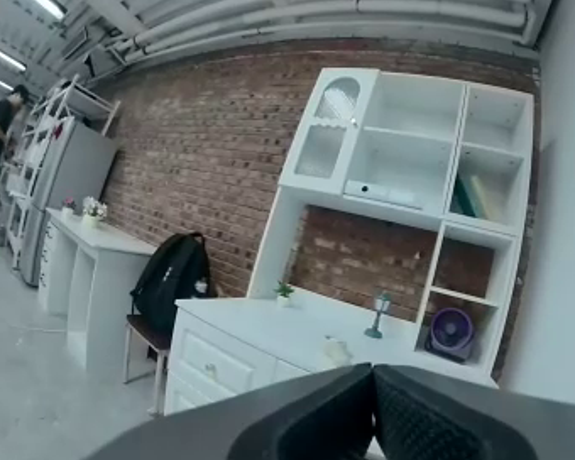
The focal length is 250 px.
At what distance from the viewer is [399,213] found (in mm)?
942

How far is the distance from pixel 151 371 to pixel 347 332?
142.5 cm

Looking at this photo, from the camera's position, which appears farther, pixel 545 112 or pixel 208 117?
pixel 208 117

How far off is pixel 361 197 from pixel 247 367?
70.8 centimetres

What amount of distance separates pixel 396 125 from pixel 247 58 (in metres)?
1.560

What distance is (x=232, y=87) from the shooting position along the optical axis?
6.569 ft

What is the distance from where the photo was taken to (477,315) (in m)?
0.831

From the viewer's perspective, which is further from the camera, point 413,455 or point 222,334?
point 222,334

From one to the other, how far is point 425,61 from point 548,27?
849mm

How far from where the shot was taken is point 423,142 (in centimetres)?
92.9

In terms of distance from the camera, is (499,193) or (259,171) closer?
(499,193)

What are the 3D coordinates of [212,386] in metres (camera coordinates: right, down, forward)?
(-0.240, 0.447, 0.703)

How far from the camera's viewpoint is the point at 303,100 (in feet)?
5.335

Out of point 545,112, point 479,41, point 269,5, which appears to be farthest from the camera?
point 269,5

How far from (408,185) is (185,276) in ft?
4.000

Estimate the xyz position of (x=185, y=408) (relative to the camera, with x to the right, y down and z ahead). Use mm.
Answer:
(-362, 561, 749)

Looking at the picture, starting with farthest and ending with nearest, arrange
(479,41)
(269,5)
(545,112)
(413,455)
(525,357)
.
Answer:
(269,5)
(479,41)
(545,112)
(525,357)
(413,455)

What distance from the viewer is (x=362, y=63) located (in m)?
1.490

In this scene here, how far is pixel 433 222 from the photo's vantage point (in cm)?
88.3

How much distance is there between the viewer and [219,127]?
194.0cm

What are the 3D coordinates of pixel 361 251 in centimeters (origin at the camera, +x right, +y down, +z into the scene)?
(36.3, 10.7, 124.1)

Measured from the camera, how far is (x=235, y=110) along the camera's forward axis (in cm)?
189.9

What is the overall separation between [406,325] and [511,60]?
68.74 inches
